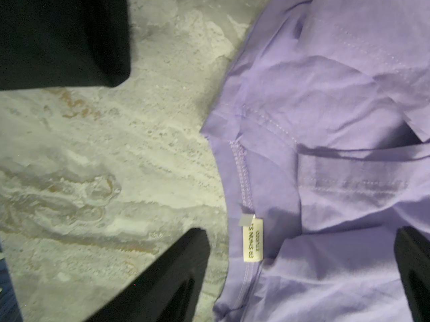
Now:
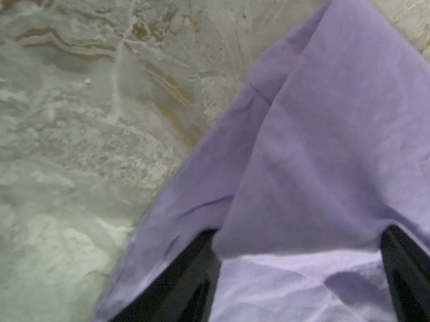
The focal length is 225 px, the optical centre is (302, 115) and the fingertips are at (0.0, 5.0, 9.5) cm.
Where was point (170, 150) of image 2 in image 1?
out of view
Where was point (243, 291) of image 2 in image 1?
[318, 79]
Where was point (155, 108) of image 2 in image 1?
out of view
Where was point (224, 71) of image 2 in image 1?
out of view
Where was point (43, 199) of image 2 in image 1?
out of view
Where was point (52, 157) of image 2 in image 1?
out of view
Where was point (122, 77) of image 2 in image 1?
out of view
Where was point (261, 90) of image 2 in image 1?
out of view
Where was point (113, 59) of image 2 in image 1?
out of view
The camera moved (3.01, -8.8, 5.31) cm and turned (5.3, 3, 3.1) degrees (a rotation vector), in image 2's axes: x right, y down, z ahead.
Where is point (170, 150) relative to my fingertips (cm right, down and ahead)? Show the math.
In image 1: out of view, so can't triangulate
Estimated depth ~ 9.7 cm
Right of the camera = (x - centre x) * depth / focal length = (170 - 302) * 9.7 / 225 = -5.7 cm
Down from the camera = (y - centre y) * depth / focal length = (150 - 115) * 9.7 / 225 = 1.5 cm
From the fingertips = (right, down, depth) - fingertips = (-5.7, 1.5, 9.7) - (0.0, 5.0, 9.5) = (-5.7, -3.5, 0.2) cm
Is that point where the fingertips would close? no
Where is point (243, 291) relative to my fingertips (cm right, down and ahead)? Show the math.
In image 1: (318, 79)
Lens distortion: small
Corrected for the turn = (318, 79) rotated by (-5.3, -3, -3.1) degrees = (305, 100)
Shift in y = 100 - 291 = -191 px
Pixels from centre = 100 - 115 = -15 px
Depth = (focal length * move down - pixels from centre * move ahead) / shift = (225 * (-8.8) - (-15) * 5.31) / (-191) = (-1980 - (-79.65)) / (-191) = -1900.35 / (-191) = 9.9 cm
Right of the camera ~ -2.6 cm
Down from the camera ~ 7.3 cm
From the fingertips = (right, down, depth) - fingertips = (-2.6, 7.3, 9.9) - (0.0, 5.0, 9.5) = (-2.6, 2.3, 0.4) cm
Is that point where the fingertips would close? no
